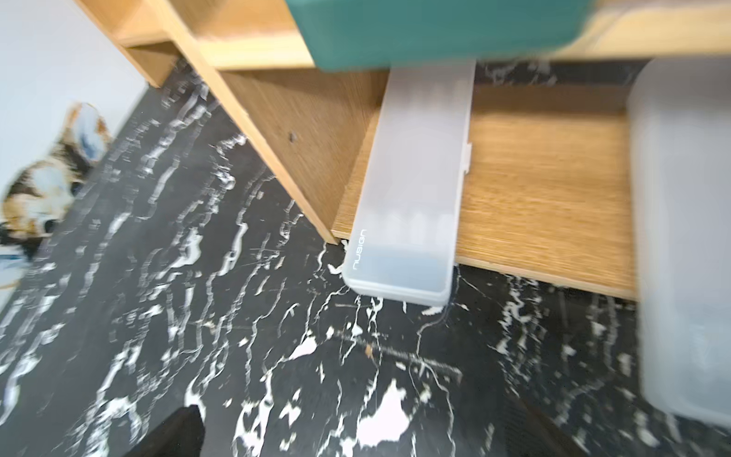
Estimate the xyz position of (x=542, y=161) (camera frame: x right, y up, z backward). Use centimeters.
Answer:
(13.2, 4.7, -24.3)

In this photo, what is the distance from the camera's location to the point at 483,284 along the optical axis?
9.18 inches

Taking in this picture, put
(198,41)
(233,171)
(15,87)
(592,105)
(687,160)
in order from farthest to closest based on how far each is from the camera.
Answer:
(15,87)
(233,171)
(592,105)
(687,160)
(198,41)

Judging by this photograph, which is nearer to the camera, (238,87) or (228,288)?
(238,87)

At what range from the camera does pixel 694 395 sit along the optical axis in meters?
0.146

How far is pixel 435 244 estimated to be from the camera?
20.8cm

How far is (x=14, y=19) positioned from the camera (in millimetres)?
391

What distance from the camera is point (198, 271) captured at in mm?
302

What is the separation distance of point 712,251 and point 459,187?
5.13 inches

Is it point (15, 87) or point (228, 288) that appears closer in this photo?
point (228, 288)

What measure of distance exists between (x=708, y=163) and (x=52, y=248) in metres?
0.621

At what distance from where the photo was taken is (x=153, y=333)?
28.2 cm

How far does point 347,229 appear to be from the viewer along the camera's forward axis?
0.259 metres

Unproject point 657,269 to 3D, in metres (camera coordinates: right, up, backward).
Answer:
(0.154, -0.021, -0.172)

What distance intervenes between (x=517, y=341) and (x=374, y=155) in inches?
6.31

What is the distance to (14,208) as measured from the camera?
1.330 feet

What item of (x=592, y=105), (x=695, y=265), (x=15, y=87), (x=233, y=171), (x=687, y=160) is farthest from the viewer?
(x=15, y=87)

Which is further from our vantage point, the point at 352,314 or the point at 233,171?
the point at 233,171

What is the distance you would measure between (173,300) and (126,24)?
371 mm

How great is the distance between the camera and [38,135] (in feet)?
1.390

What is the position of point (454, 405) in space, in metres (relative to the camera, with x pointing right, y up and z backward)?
(0.058, -0.109, -0.202)

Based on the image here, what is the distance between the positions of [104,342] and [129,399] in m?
0.070

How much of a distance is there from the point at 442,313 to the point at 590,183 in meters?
0.133
